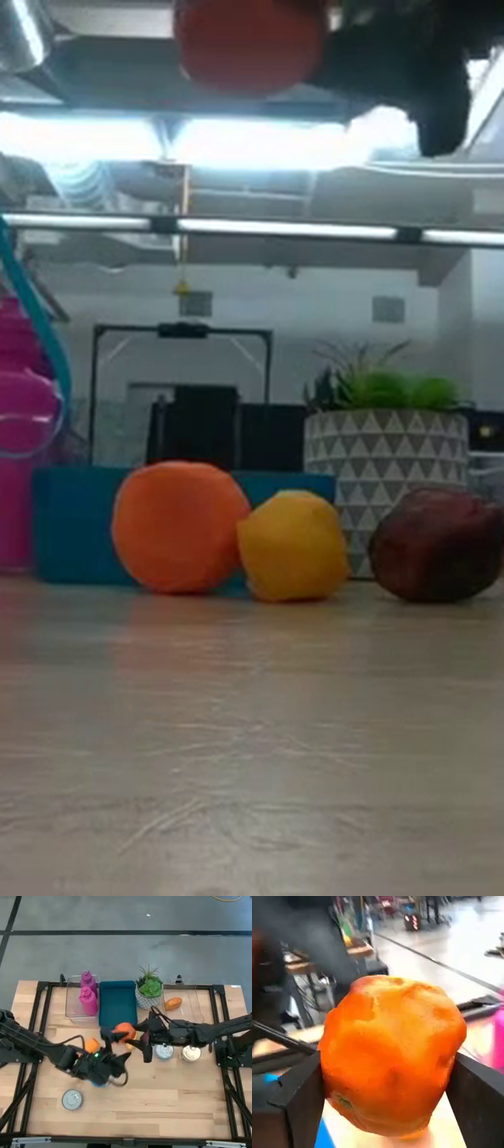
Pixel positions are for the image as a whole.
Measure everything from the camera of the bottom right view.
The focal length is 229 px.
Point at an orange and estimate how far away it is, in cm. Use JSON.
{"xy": [388, 1064], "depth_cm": 7.9}
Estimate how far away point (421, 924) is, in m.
5.653
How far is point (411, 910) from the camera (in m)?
5.668
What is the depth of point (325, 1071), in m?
0.090
